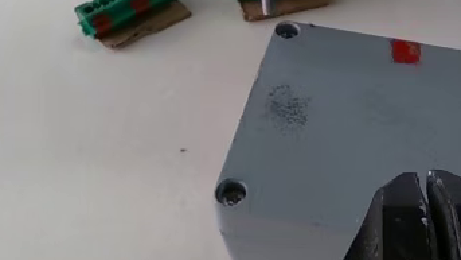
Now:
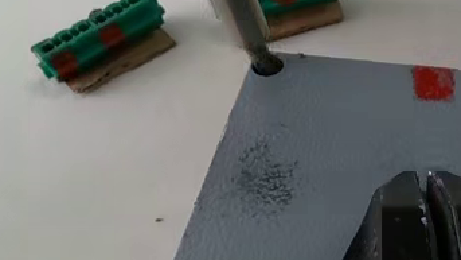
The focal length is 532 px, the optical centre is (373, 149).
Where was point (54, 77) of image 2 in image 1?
[91, 34]
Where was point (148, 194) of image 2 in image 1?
[173, 130]
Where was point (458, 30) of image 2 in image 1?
[423, 18]
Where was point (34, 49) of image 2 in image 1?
[77, 9]
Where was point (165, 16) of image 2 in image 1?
out of view
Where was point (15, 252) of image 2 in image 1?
[68, 168]
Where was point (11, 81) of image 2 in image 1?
[52, 36]
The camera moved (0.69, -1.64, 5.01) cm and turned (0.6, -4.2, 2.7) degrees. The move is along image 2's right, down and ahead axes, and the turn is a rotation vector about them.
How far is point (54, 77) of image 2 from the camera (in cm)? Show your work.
In image 1: (91, 34)
Lens distortion: too large to triangulate
Depth ≈ 19.2 cm
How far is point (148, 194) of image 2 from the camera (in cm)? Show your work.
In image 1: (173, 130)
Lens distortion: small
Without the rotation = (173, 130) rotated by (-0.6, 4.2, -2.7) degrees = (216, 144)
Parallax in x = 216 − 148 = 68 px
Pixels from centre = 216 − 373 = -157 px
Depth = (focal length × move right − pixels from centre × move ahead) / parallax = (532 × 0.69 − (-157) × 5.01) / 68 = (367.08 − (-786.57)) / 68 = 1153.65 / 68 = 17.0 cm
